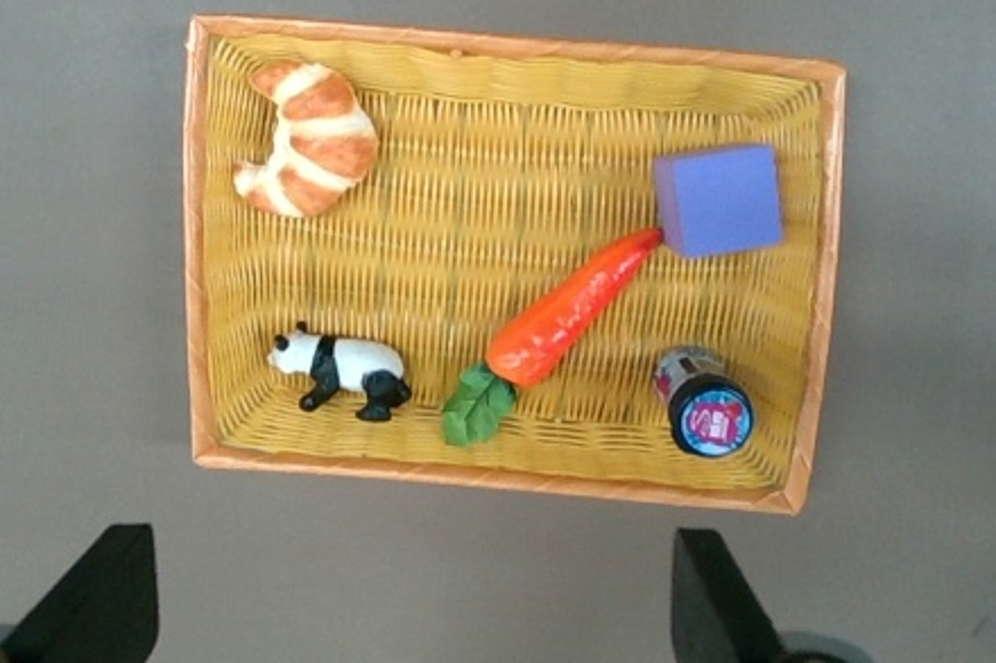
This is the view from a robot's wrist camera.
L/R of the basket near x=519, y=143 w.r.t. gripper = right
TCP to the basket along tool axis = 43.2 cm
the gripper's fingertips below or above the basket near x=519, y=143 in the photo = below
